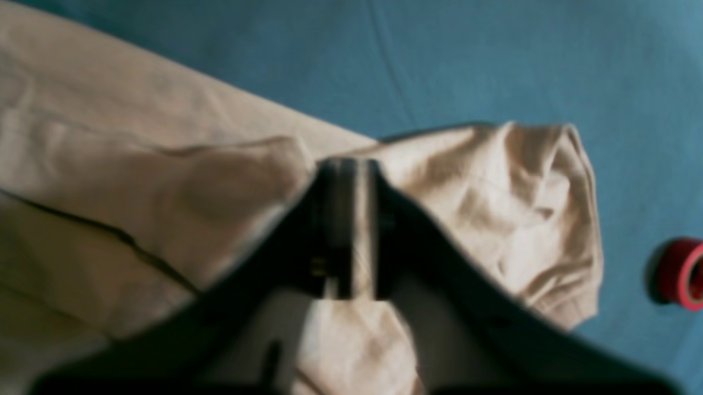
Relative to the camera, the spot at pixel (x=461, y=60) sits at a depth of 15.7 centimetres.
Of the spot at pixel (x=532, y=218) and the spot at pixel (x=161, y=107), the more distant from the viewpoint is the spot at pixel (x=532, y=218).
The depth at the spot at pixel (x=89, y=296) is 12.8 centimetres.
The depth of the spot at pixel (x=469, y=122) is 16.0 centimetres.
Between the spot at pixel (x=272, y=130) and the spot at pixel (x=461, y=60), the distance is 9.7 centimetres.
Relative to the camera, the spot at pixel (x=272, y=130) sits at a depth of 13.5 centimetres.
